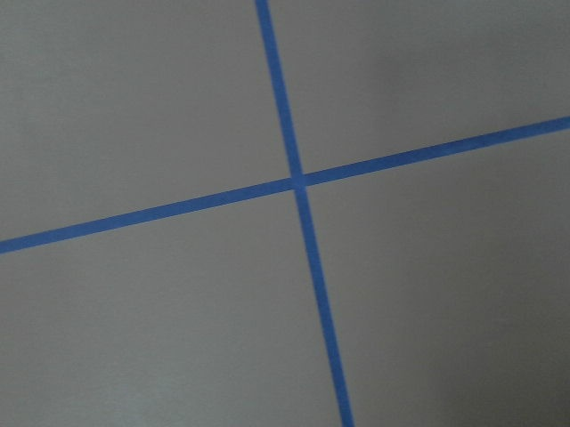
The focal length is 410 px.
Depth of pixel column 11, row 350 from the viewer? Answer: Pixel column 11, row 350 sits about 347 millimeters away.
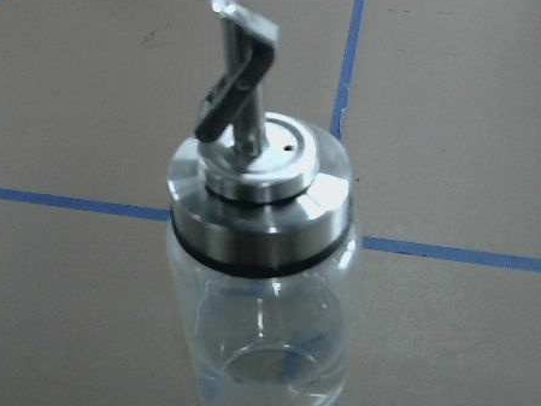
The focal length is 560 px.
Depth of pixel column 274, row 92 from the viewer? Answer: Pixel column 274, row 92 sits about 474 millimeters away.
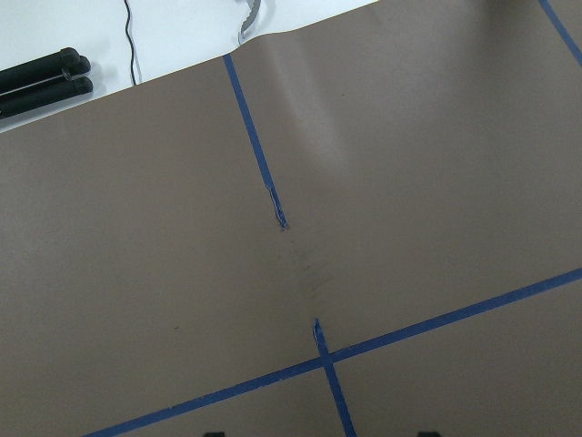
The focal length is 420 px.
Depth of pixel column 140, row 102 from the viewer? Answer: Pixel column 140, row 102 sits about 554 millimeters away.
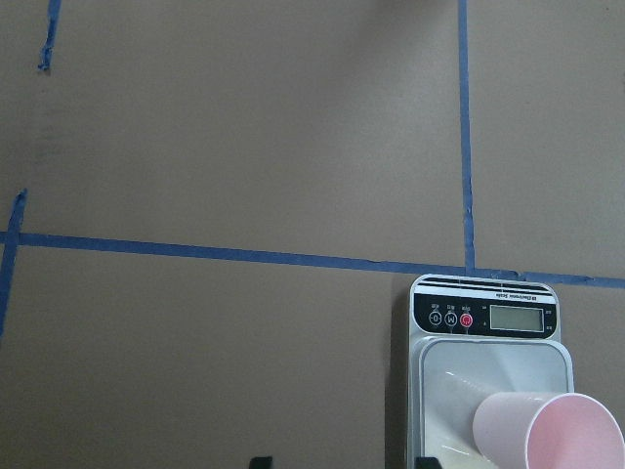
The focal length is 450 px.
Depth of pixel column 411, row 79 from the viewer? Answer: Pixel column 411, row 79 sits about 463 millimeters away.
